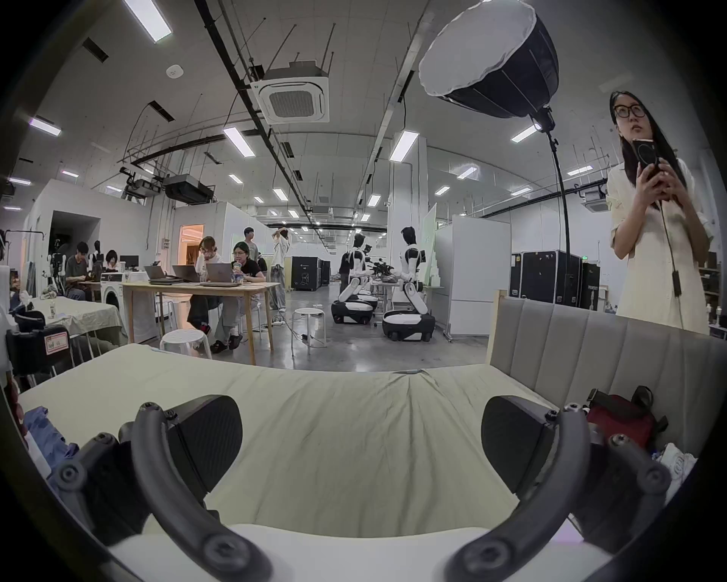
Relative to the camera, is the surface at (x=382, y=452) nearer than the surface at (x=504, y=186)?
Yes
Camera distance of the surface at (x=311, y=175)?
Approx. 25.5 feet
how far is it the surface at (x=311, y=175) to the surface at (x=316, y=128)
Approx. 9.6 feet
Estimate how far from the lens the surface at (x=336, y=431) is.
Approx. 1.6 feet
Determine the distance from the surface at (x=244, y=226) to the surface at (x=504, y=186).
Approx. 32.6 feet
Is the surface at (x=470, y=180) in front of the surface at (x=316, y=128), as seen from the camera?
No
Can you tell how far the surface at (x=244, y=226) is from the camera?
Approx. 23.0 feet
